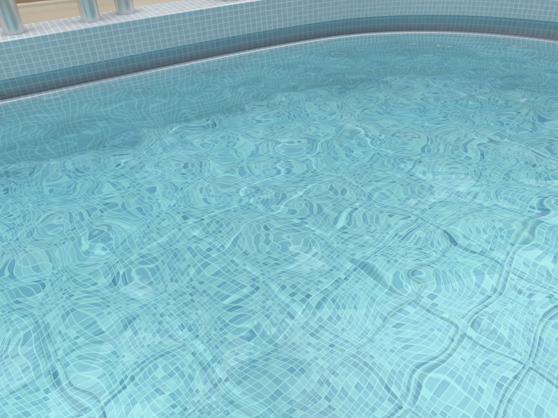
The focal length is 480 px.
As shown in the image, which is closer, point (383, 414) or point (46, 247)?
point (383, 414)

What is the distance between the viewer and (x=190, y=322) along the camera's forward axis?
4.34 feet

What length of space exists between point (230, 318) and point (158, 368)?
0.76ft

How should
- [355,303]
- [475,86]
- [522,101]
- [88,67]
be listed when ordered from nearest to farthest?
1. [355,303]
2. [522,101]
3. [475,86]
4. [88,67]

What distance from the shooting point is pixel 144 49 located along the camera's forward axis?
3034mm

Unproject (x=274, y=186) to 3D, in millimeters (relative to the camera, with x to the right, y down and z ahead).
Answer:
(-16, -88, 1890)

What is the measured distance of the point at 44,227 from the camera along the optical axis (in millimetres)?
1733

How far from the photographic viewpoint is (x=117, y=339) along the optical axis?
1285 millimetres

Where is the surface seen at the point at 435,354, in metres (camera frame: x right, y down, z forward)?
(0.39, 0.36, 1.20)

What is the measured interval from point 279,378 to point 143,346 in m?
0.37

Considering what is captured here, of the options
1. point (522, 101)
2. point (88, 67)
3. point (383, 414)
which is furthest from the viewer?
point (88, 67)

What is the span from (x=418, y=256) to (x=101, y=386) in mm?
968

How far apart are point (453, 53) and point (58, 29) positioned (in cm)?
244

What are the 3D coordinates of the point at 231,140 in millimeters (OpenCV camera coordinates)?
(-221, -318, 2244)

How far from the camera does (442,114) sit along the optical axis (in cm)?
237

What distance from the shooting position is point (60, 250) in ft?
5.30

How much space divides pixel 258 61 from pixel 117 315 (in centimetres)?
227

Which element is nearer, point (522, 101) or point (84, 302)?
point (84, 302)

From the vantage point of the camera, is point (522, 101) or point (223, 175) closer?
point (223, 175)

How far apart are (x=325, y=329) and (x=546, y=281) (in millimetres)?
662

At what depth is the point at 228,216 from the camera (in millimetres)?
1732

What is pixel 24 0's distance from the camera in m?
3.97

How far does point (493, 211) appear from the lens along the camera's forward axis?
1.68 metres
